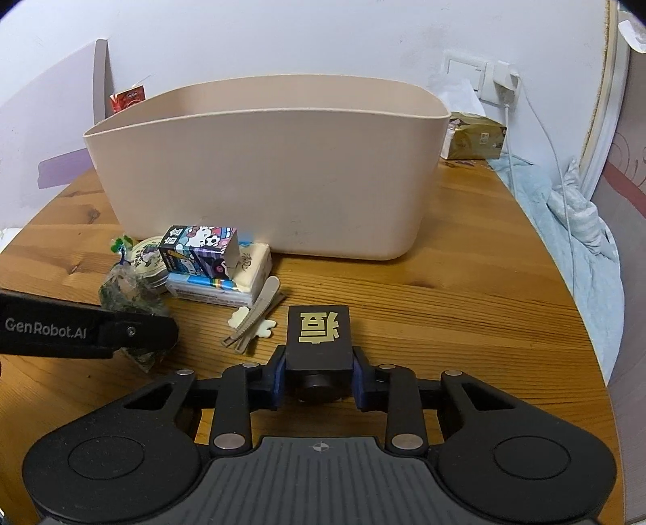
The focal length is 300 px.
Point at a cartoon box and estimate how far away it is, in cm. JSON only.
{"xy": [191, 250], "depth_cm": 17.4}
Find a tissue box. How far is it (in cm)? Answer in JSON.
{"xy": [474, 137], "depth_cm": 37.9}
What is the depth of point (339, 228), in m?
0.20
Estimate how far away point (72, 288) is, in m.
0.21
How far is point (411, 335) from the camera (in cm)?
18.5
